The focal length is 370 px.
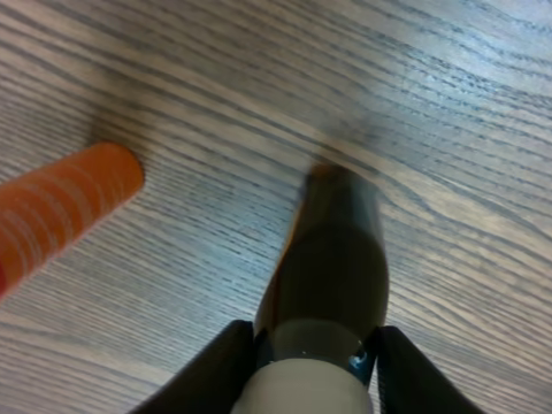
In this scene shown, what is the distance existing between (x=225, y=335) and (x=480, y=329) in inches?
5.55

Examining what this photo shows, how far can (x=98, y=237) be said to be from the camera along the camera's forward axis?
0.606 ft

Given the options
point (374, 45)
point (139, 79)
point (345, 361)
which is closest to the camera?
point (345, 361)

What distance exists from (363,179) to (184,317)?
0.382 ft

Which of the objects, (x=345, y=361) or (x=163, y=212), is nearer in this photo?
(x=345, y=361)

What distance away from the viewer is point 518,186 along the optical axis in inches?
5.48

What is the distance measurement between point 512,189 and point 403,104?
57 millimetres

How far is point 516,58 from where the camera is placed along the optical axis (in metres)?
0.122

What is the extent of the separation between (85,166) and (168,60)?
0.162ft

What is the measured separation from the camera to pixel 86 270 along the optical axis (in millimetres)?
194

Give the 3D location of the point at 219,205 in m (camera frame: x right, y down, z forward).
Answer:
(-0.024, -0.001, 0.166)

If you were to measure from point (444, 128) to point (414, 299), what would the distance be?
8.0 cm

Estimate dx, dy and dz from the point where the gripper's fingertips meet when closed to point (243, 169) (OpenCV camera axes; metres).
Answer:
(-0.022, -0.050, 0.063)

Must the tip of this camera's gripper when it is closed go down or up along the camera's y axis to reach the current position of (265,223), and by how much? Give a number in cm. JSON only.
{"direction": "up", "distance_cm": 2.7}

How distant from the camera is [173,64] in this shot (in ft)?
0.477

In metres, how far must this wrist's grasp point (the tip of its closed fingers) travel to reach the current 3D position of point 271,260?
0.080

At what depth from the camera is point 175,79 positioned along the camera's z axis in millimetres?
147

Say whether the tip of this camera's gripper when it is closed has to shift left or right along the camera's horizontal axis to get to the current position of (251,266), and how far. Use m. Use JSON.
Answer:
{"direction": "left", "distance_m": 0.020}

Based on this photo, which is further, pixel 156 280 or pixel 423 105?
pixel 156 280

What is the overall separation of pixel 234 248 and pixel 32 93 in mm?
104

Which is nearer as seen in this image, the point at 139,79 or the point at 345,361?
the point at 345,361

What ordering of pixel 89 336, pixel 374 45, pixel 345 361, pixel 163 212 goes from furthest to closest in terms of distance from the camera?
pixel 89 336, pixel 163 212, pixel 374 45, pixel 345 361

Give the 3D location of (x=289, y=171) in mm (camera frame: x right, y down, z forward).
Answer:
(6, -14, 154)

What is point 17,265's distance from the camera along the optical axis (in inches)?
4.22

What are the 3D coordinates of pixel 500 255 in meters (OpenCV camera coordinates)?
(0.097, 0.021, 0.152)

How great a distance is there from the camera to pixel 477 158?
13.8 cm

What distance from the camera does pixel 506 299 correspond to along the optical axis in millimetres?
160
